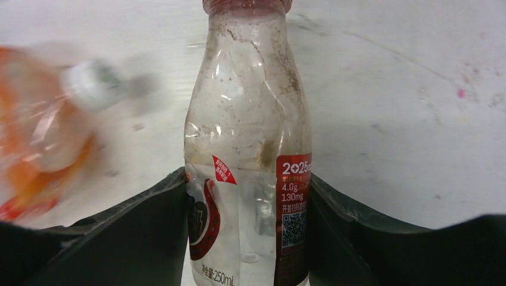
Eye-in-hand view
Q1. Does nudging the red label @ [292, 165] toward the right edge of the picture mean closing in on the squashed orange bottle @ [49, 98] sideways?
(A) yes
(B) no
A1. (B)

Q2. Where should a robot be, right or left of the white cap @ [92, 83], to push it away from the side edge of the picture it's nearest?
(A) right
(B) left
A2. (B)

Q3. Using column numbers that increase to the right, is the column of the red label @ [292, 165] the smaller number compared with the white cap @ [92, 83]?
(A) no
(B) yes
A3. (A)

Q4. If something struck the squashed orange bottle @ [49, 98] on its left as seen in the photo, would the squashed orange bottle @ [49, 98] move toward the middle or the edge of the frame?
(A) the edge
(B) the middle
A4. (B)

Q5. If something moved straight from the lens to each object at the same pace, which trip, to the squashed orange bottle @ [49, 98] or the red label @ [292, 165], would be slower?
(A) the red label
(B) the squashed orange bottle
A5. (B)

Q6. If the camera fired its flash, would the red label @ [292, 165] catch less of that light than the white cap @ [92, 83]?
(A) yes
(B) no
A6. (B)

